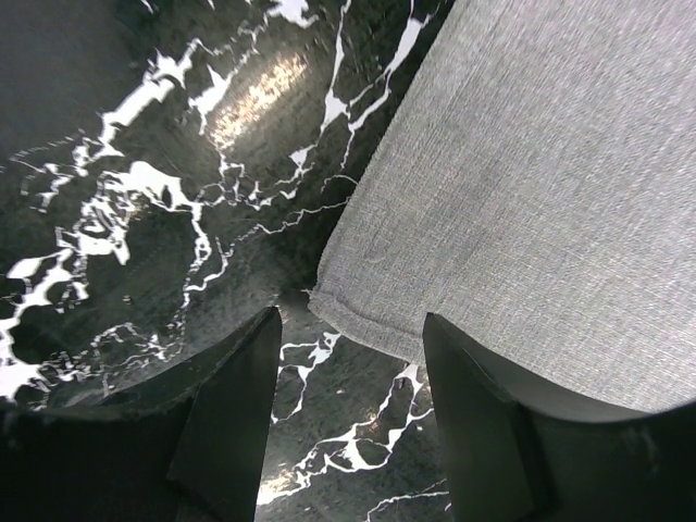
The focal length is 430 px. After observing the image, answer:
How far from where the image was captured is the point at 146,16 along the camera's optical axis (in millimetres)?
138

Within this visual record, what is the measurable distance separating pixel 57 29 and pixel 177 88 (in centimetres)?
4.3

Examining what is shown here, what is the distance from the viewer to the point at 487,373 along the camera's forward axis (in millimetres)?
89

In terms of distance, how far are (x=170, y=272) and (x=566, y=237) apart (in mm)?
152

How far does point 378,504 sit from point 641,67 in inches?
8.17

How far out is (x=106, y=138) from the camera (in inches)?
5.98

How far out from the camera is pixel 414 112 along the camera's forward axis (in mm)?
145

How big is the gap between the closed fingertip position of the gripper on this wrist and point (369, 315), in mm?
23

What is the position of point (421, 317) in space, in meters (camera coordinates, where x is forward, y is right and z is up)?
(0.169, 0.027, -0.020)

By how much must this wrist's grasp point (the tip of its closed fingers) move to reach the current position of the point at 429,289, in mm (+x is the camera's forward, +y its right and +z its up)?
(16, 31, 10)

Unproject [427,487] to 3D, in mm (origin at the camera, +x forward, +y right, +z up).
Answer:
(199, 36, -105)

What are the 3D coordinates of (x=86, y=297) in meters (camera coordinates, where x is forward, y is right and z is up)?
(0.173, -0.109, -0.013)

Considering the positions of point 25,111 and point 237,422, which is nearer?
point 237,422

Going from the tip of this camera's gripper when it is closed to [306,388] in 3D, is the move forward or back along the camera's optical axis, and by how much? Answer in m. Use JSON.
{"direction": "forward", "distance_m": 0.034}

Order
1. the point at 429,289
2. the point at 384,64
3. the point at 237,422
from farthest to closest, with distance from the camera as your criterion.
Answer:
1. the point at 429,289
2. the point at 384,64
3. the point at 237,422

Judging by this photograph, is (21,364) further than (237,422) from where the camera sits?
Yes

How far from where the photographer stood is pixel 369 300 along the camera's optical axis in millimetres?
168

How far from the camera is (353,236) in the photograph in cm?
16.0

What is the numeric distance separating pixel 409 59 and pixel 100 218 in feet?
0.418

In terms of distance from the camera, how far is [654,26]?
133 mm

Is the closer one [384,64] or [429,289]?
[384,64]

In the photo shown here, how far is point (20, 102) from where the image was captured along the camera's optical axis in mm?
149

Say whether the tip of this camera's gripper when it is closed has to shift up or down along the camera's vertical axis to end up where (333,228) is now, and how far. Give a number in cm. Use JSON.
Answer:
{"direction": "up", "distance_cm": 3.3}

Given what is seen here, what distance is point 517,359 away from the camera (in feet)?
0.569

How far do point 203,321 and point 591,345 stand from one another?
0.157 m

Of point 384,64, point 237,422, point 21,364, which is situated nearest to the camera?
point 237,422

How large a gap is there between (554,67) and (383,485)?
0.187 meters
